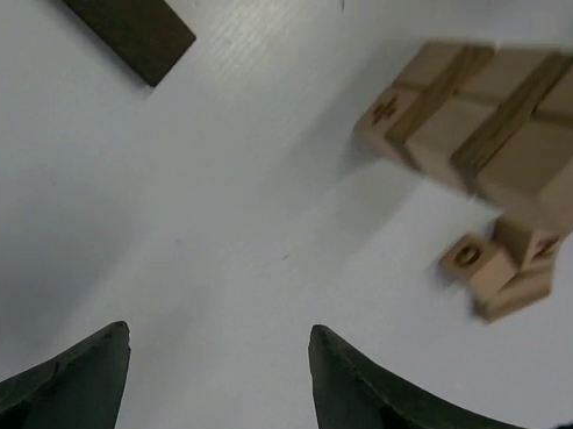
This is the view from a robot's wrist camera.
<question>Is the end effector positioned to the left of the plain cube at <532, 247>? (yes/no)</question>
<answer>Yes.</answer>
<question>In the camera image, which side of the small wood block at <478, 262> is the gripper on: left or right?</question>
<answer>left</answer>
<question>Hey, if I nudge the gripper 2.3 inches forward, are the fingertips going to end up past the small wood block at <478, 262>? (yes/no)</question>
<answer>No.</answer>
